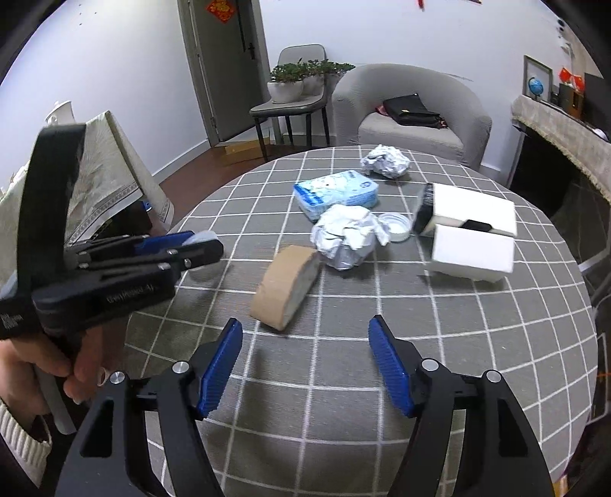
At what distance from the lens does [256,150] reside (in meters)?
1.612

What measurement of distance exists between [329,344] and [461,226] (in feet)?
0.400

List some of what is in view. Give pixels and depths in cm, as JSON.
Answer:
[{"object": "brown paper bowl", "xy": [286, 293], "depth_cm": 13.7}]

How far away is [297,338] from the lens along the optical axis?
0.471ft

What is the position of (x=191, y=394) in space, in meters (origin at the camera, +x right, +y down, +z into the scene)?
(-0.039, 0.047, 0.064)

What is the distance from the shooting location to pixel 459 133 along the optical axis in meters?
0.786

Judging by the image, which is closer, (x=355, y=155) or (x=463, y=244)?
(x=463, y=244)

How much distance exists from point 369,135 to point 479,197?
35.92 inches

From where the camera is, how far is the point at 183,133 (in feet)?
5.821

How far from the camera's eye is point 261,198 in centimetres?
26.0

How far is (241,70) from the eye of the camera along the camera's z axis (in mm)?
1939

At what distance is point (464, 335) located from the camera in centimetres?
12.5

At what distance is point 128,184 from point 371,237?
0.654m

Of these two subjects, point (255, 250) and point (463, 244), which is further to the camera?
point (255, 250)

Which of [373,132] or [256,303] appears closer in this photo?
[256,303]

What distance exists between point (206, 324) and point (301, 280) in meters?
0.078

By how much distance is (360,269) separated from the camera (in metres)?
0.175

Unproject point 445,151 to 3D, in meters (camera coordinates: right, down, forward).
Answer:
(0.597, -0.453, 0.792)
